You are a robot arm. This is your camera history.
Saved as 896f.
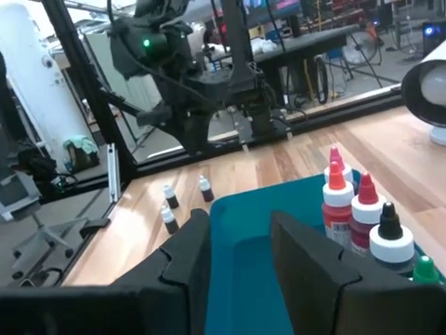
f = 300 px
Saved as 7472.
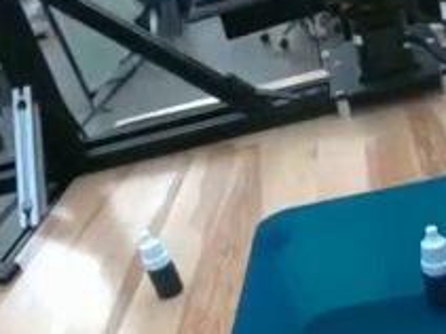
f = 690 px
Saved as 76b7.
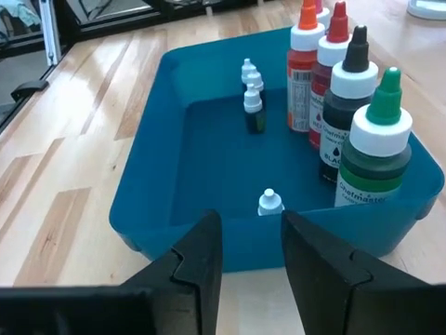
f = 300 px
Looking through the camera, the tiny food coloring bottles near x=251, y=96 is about 29 cm away.
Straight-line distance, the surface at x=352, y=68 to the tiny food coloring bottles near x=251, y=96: 12 cm.
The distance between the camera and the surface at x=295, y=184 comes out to 26 cm.
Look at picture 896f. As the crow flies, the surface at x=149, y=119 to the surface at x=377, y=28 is 479 cm.
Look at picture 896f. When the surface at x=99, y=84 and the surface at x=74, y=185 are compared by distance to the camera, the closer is the surface at x=99, y=84.
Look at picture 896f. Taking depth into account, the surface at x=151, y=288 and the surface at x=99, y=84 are 74 cm apart.
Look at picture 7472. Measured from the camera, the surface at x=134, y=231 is 61 cm away.
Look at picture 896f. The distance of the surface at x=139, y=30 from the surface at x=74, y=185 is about 57 cm.
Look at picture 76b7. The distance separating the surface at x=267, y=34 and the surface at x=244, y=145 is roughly 13 cm.
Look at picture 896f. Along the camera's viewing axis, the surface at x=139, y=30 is 41 cm out.
